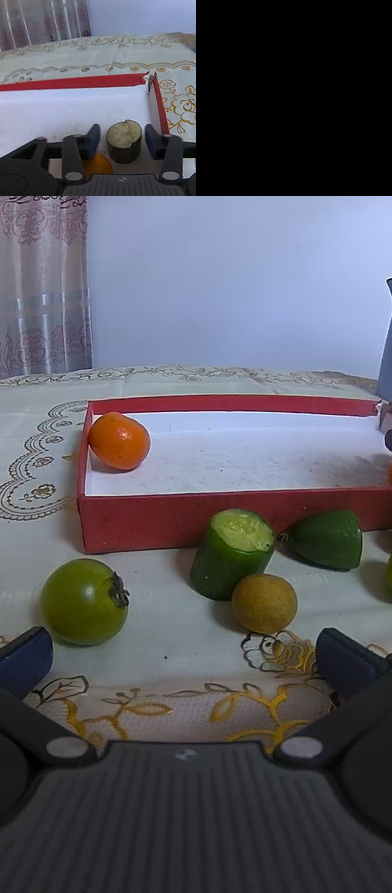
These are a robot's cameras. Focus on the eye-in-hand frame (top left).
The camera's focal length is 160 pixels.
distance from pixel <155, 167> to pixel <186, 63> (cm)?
About 24.9 cm

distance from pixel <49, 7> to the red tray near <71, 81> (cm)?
About 98.9 cm

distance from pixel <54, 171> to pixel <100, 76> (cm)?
About 14.6 cm

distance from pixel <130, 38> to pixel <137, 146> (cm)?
About 41.7 cm

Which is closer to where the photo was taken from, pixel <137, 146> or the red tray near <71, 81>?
Pixel <137, 146>

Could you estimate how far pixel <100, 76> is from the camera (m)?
About 0.241 m

